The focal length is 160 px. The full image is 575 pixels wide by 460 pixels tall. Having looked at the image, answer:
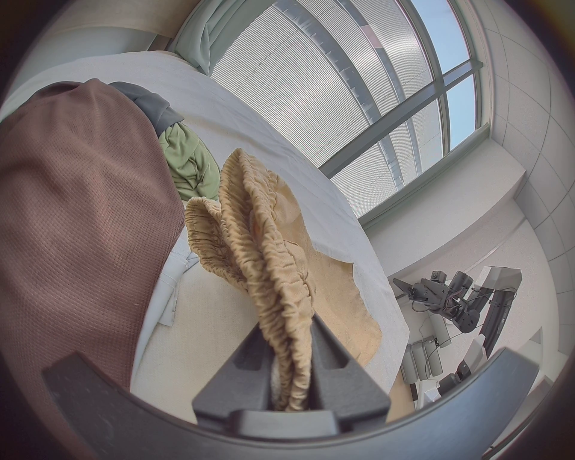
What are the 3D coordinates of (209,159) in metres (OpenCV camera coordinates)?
(-0.116, -0.106, 0.206)

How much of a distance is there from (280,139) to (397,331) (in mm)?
1194

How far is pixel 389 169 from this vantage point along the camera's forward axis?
58.48 inches

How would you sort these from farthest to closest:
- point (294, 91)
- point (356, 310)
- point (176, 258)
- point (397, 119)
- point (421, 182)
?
point (421, 182)
point (397, 119)
point (294, 91)
point (356, 310)
point (176, 258)

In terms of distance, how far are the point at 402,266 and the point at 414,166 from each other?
1252 millimetres

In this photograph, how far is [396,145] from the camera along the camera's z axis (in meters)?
1.26

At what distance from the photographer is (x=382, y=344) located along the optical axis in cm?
37.6

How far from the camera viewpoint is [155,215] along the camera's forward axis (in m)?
0.12

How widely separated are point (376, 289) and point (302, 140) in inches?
48.17

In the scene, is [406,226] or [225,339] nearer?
[225,339]

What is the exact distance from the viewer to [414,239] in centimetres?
160.2

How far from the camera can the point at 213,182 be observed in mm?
204

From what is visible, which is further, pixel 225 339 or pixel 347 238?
pixel 347 238

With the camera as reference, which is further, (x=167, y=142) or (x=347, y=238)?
(x=347, y=238)

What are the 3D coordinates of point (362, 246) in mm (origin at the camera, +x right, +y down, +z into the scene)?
(451, 93, 873)

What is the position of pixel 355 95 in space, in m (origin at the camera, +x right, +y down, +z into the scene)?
(0.550, -1.094, 0.948)

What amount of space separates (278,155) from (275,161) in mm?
92

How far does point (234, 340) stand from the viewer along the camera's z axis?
13.7cm

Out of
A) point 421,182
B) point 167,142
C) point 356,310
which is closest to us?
point 167,142

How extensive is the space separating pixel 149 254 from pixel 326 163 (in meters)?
1.59

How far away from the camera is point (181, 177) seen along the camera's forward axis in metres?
0.17

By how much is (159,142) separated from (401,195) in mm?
2259

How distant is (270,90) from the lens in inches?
32.56
